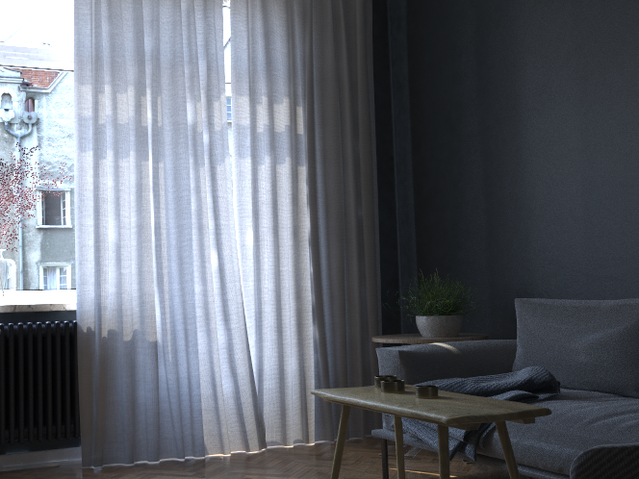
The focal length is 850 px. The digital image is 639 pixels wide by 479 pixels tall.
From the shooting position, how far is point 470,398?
7.87ft

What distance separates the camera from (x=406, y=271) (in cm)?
536

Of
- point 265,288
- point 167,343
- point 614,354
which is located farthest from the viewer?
point 265,288

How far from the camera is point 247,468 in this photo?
4.18 metres

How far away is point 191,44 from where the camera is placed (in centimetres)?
465

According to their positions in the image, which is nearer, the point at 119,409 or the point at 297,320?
the point at 119,409

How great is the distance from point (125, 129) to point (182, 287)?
2.92 feet

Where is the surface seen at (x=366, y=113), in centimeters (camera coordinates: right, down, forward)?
(28, -75, 515)

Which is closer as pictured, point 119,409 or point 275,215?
point 119,409

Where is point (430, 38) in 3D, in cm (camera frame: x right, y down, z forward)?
(66, -120, 513)

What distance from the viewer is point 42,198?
4631 mm

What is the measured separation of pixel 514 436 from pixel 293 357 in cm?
197

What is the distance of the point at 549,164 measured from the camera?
4.26 m

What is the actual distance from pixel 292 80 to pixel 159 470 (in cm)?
229

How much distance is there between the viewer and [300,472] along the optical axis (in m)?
4.07

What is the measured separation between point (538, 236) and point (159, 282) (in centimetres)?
195

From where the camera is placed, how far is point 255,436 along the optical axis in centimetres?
462

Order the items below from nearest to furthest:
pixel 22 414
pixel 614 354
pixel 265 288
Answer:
pixel 614 354, pixel 22 414, pixel 265 288

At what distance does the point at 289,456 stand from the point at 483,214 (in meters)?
1.66

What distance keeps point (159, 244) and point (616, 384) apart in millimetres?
2323

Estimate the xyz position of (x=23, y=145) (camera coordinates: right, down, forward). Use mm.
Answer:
(-1631, -518, 4598)

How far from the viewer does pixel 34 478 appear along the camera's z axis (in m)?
4.03

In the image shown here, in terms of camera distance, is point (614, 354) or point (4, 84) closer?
point (614, 354)
